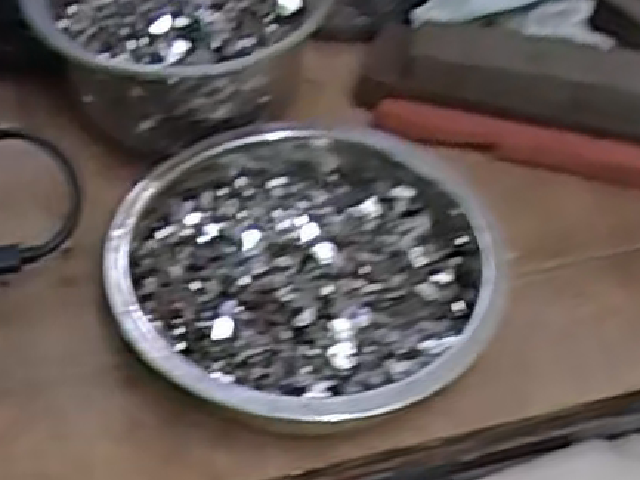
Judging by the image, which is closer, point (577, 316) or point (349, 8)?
point (577, 316)

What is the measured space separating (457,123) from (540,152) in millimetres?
33

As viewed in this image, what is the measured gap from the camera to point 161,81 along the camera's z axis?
33.9cm

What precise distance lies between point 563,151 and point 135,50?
0.542 feet

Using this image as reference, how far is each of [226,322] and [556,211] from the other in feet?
0.453

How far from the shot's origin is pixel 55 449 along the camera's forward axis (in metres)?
0.293

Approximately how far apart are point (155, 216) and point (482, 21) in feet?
0.518

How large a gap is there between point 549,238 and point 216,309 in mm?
126

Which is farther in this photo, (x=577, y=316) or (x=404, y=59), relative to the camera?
(x=404, y=59)

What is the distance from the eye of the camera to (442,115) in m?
0.394

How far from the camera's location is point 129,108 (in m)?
0.357

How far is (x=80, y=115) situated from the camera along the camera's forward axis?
384 millimetres

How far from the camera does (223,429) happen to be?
0.993ft

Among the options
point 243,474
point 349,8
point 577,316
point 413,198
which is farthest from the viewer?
point 349,8

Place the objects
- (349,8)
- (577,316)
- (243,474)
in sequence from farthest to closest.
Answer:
(349,8), (577,316), (243,474)

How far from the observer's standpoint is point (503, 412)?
1.012 feet

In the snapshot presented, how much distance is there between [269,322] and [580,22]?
190mm

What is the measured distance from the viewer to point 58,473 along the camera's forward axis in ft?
0.943

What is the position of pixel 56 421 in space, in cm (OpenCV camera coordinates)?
(-8.1, 5.6, 30.0)

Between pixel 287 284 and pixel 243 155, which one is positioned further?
pixel 243 155

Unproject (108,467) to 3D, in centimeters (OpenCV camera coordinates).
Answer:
(-6.3, 6.8, 29.0)

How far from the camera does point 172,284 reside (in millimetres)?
310

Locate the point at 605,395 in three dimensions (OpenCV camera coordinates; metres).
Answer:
(0.087, 0.048, 0.319)
